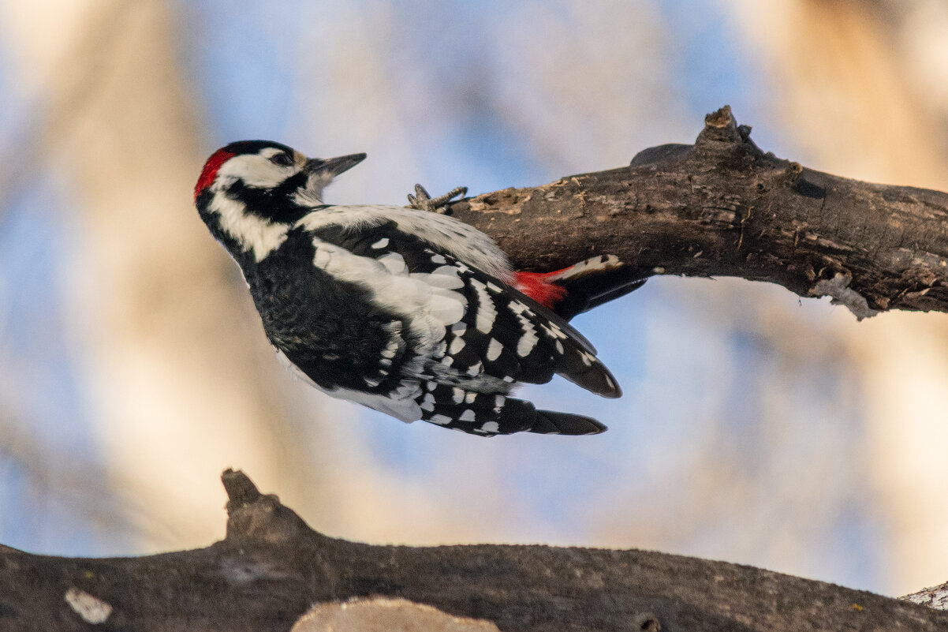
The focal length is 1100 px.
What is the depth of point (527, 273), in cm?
40.0
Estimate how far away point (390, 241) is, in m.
0.37
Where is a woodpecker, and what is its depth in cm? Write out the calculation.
Position in the image: (403, 296)
Edges: (195, 193), (619, 394)
Apparent size = sqrt((619 - 195)^2 + (394 - 193)^2) = 469 px
True size: about 15.8 cm
Depth = focal length * true size / apparent size = 1100 * 15.8 / 469 = 37.1 cm
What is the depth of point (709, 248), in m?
0.38
